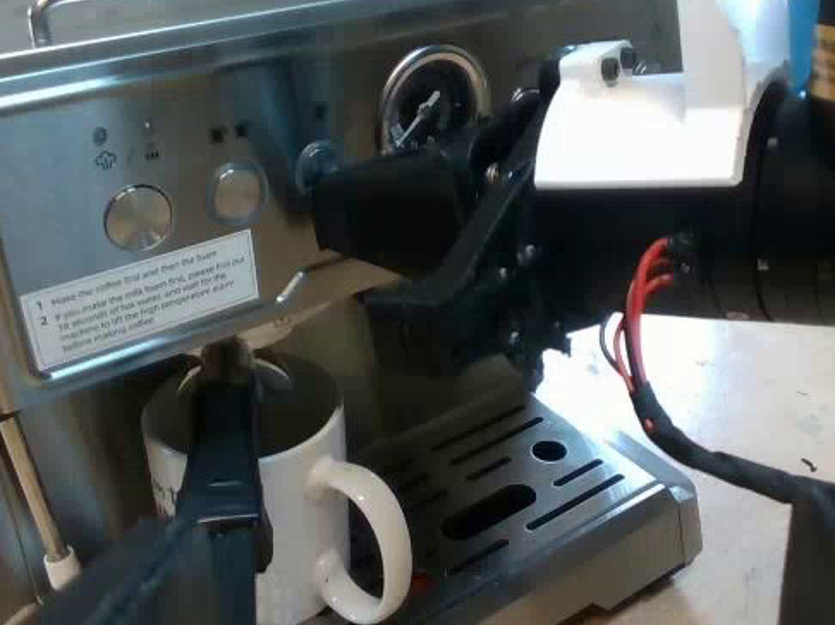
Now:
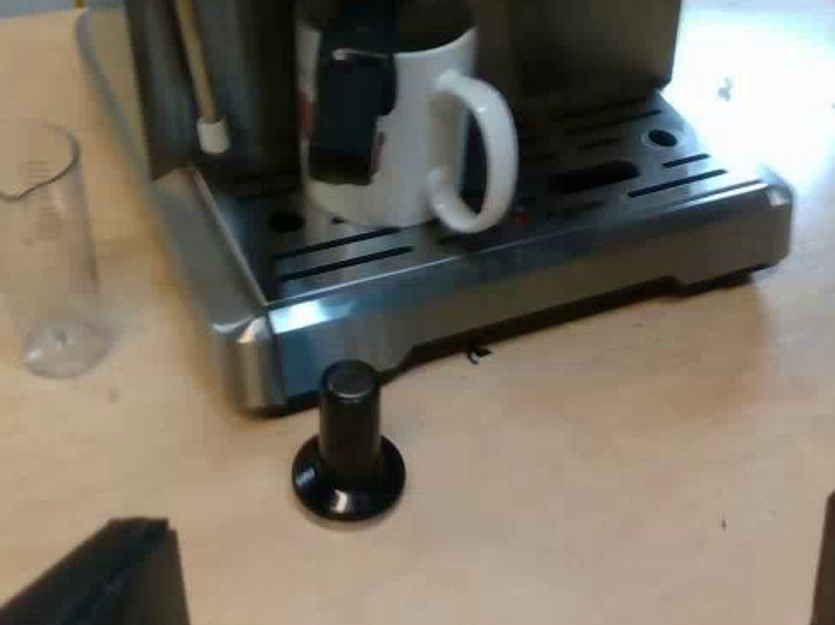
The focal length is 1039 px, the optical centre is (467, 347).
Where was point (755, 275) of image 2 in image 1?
[673, 577]
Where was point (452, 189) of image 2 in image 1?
[344, 572]
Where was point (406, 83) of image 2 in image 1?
[275, 482]
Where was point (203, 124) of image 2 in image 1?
[50, 562]
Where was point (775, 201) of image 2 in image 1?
[678, 499]
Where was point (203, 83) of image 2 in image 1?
[44, 519]
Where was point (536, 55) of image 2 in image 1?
[404, 390]
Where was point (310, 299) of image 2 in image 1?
out of view
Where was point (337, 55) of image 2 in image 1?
[200, 524]
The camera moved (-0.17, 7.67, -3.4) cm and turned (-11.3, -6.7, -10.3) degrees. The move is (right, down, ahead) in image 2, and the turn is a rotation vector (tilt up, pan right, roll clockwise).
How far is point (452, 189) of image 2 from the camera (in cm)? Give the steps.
Match in image 1: (344, 572)
Lens distortion: small
Corrected for the turn = (344, 572) rotated by (11.3, 6.7, 10.3) degrees = (448, 350)
Shift in y = 350 - 189 = 161 px
Pixels from centre = 350 - 347 = 3 px
Depth = (focal length × move down - pixels from centre × move ahead) / shift = (1039 × 7.67 - 3 × (-3.4)) / 161 = (7969.13 - (-10.2)) / 161 = 7979.33 / 161 = 49.6 cm
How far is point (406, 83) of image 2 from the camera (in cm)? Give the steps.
Match in image 1: (275, 482)
Lens distortion: small
Corrected for the turn = (275, 482) rotated by (11.3, 6.7, 10.3) degrees = (396, 252)
Shift in y = 252 - 83 = 169 px
Pixels from centre = 252 - 347 = -95 px
Depth = (focal length × move down - pixels from centre × move ahead) / shift = (1039 × 7.67 - (-95) × (-3.4)) / 169 = (7969.13 - 323) / 169 = 7646.13 / 169 = 45.2 cm
